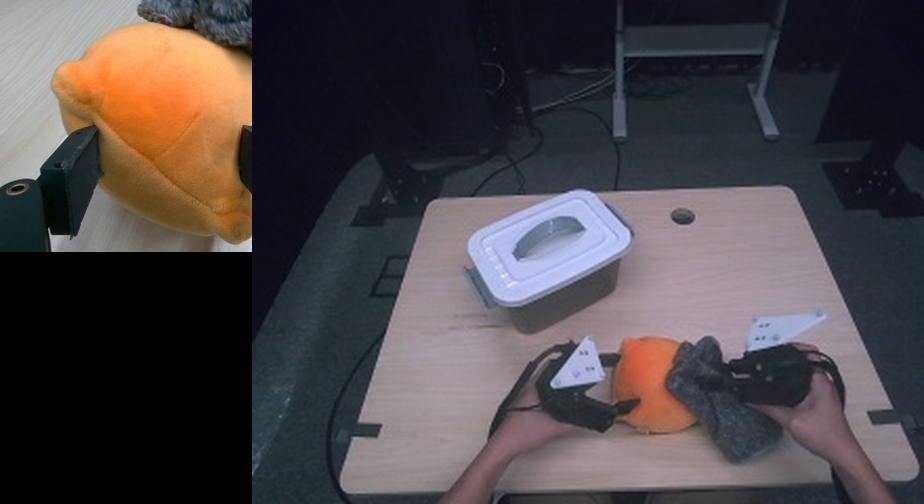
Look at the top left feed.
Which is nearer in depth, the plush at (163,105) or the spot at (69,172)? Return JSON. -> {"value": "spot at (69,172)"}
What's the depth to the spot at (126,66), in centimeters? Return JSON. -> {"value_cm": 9.3}
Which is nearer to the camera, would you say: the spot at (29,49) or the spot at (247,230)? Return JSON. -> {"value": "spot at (247,230)"}
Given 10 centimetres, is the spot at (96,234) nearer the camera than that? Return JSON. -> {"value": false}
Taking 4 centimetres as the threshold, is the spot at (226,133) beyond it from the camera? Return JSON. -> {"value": true}
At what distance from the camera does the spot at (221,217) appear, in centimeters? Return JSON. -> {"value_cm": 8.8}
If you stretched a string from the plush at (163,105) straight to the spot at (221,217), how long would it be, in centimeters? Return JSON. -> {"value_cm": 5.1}
